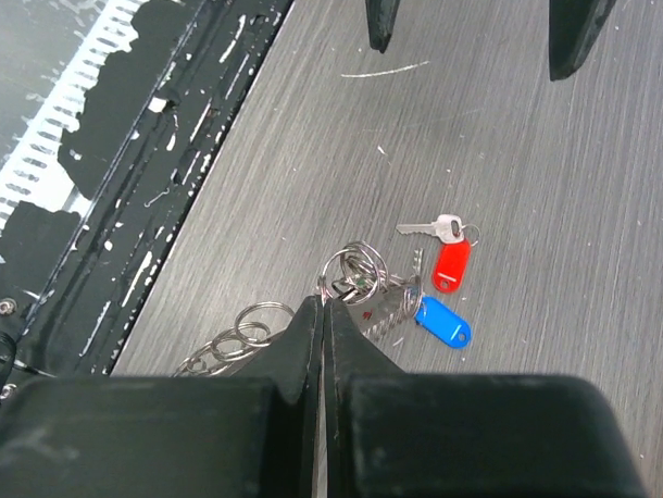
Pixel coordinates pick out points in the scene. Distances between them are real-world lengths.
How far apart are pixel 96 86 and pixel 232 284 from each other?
0.604ft

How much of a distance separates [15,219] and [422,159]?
0.302 m

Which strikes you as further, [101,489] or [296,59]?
[296,59]

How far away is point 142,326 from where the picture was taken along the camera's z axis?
0.949 ft

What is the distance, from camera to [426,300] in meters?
0.315

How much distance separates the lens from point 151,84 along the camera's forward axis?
0.329 m

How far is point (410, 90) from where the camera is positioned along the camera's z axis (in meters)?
0.363

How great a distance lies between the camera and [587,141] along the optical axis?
1.231 feet

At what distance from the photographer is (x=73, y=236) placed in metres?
0.294

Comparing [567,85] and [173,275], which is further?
[567,85]

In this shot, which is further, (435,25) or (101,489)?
(435,25)

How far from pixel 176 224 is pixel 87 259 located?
0.064 m

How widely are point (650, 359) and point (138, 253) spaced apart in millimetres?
400

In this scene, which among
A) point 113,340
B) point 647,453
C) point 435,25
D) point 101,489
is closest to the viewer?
point 101,489

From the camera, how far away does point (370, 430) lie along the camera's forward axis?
0.034 metres

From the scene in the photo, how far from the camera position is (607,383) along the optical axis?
32.5cm

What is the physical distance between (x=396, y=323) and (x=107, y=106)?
0.884 feet

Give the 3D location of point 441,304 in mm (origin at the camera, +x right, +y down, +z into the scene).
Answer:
(82, 42, 316)

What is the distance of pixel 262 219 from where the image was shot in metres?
0.319

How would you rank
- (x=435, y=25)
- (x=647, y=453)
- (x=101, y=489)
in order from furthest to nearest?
1. (x=435, y=25)
2. (x=647, y=453)
3. (x=101, y=489)

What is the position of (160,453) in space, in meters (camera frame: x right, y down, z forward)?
(-0.013, 0.015, 0.031)

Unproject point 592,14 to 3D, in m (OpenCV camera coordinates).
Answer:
(0.095, -0.085, 0.156)

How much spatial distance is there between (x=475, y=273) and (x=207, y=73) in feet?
0.867
